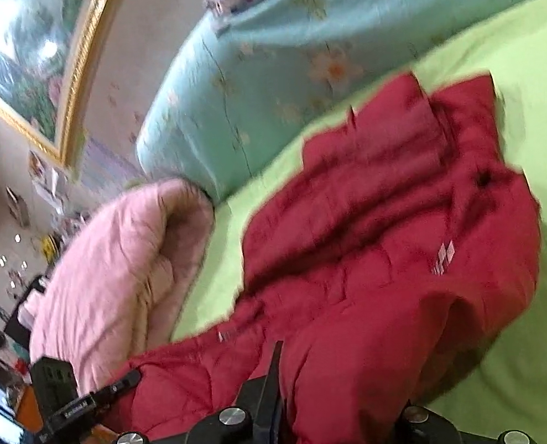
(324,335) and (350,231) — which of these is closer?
(324,335)

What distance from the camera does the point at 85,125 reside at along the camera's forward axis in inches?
51.87

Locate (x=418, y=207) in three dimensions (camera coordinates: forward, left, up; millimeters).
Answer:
(312, -141, 16)

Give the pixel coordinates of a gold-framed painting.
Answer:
[36,21]

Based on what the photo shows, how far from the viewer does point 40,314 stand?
86.9cm

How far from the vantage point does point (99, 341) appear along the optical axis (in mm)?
691

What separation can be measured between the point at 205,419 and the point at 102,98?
4.576 ft

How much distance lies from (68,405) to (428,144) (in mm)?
510

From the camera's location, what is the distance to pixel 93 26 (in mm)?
882

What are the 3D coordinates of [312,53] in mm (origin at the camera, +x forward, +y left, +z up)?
(576, -63, 315)

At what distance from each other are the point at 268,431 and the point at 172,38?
1.088 m

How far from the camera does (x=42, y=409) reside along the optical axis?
29.5 cm

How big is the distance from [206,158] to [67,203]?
5.034ft

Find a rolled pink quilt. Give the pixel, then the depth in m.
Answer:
[119,270], 0.783 m

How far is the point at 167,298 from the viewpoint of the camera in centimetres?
88.4

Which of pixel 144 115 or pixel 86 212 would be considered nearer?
pixel 144 115

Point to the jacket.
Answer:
[396, 243]

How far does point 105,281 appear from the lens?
77.1cm

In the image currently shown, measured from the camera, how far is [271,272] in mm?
476

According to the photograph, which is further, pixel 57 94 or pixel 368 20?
pixel 57 94
